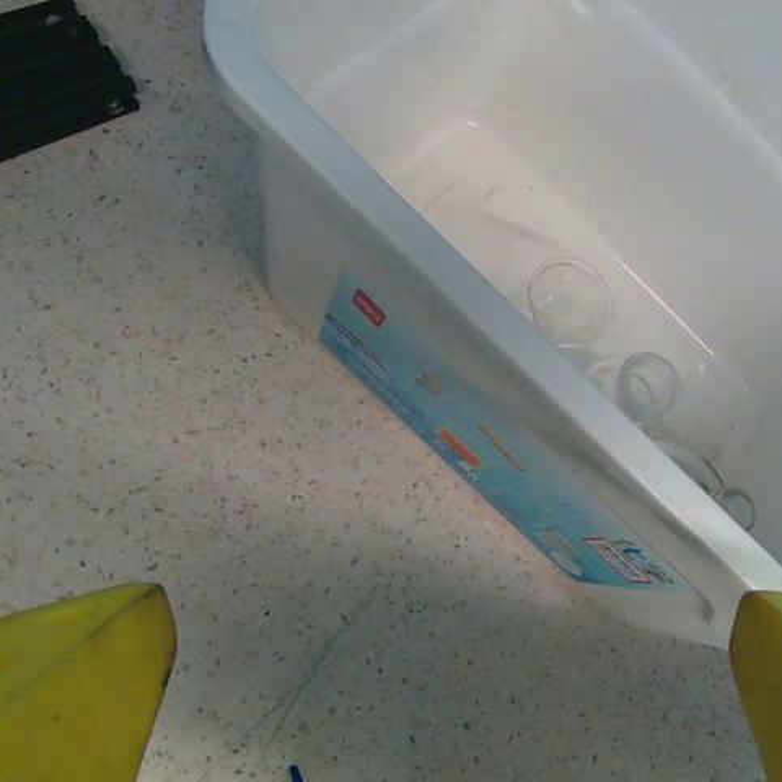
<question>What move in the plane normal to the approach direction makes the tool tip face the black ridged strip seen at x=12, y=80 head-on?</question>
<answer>0.217 m left; 0.068 m up.</answer>
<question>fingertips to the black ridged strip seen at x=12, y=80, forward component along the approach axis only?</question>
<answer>0.272 m.</answer>
